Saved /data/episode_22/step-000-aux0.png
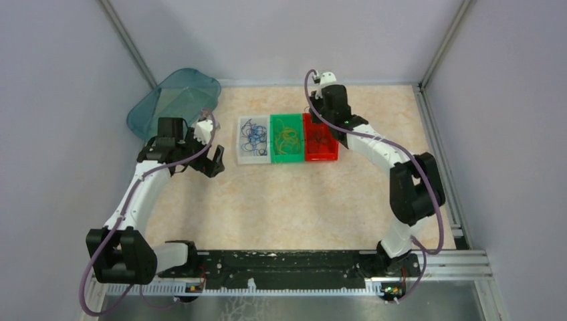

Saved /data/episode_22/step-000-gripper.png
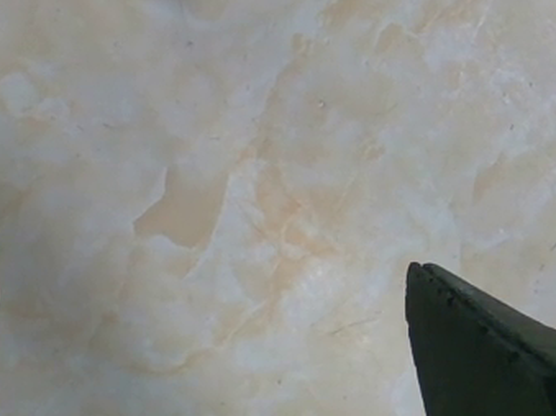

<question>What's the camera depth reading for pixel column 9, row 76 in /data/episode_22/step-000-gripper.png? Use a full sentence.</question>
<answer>The z-distance from the camera to pixel column 9, row 76 in /data/episode_22/step-000-gripper.png is 0.264 m.</answer>
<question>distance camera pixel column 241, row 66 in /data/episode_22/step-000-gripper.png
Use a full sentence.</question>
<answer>The camera's distance to pixel column 241, row 66 in /data/episode_22/step-000-gripper.png comes out to 0.277 m.</answer>
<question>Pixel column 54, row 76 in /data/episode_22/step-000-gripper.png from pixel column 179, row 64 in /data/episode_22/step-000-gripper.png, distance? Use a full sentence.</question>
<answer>Pixel column 179, row 64 in /data/episode_22/step-000-gripper.png lies at a distance from pixel column 54, row 76 in /data/episode_22/step-000-gripper.png of about 0.049 m.</answer>
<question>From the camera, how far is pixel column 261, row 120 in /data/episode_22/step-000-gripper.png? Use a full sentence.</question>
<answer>Measured from the camera, pixel column 261, row 120 in /data/episode_22/step-000-gripper.png is 0.281 m away.</answer>
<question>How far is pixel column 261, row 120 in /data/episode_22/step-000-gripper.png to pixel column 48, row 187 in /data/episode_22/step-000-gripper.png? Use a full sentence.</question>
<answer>The estimated distance from pixel column 48, row 187 in /data/episode_22/step-000-gripper.png to pixel column 261, row 120 in /data/episode_22/step-000-gripper.png is 0.089 m.</answer>
